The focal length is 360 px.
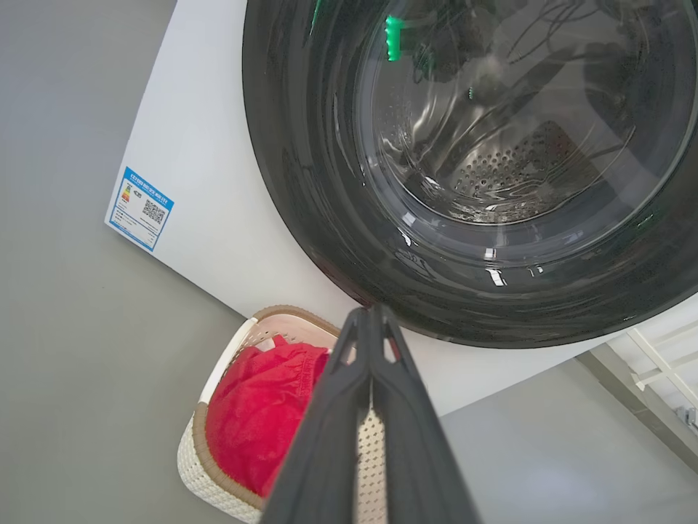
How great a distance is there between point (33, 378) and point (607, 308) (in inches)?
21.95

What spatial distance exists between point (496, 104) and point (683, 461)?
1648 mm

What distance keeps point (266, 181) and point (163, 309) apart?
0.768 ft

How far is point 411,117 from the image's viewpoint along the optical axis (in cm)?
34.0

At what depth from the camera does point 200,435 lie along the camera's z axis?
0.291m

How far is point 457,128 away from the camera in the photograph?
0.334 m

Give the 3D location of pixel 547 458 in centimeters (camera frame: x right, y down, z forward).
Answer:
(48.3, 48.3, 83.0)

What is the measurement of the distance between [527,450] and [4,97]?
1138mm

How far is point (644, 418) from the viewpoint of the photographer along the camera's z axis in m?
1.158

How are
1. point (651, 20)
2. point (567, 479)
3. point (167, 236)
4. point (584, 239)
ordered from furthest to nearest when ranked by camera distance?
point (567, 479) > point (167, 236) > point (584, 239) > point (651, 20)

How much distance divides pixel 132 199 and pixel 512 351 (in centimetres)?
50.4

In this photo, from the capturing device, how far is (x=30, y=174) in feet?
1.492

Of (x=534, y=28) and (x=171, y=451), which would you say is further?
(x=171, y=451)

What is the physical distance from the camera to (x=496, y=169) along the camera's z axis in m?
0.344

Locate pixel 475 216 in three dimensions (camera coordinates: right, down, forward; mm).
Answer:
(136, -48, 372)

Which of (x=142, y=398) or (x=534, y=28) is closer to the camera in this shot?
(x=534, y=28)

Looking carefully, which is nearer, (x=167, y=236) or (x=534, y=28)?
(x=534, y=28)

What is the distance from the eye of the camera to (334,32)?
27.1 centimetres

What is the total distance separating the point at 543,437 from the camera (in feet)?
2.855

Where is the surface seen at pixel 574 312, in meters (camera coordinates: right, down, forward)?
(0.229, 0.052, 0.344)

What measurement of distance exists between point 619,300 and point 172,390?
485 mm

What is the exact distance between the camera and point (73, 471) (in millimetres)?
332

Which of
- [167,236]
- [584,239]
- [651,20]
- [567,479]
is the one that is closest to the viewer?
[651,20]
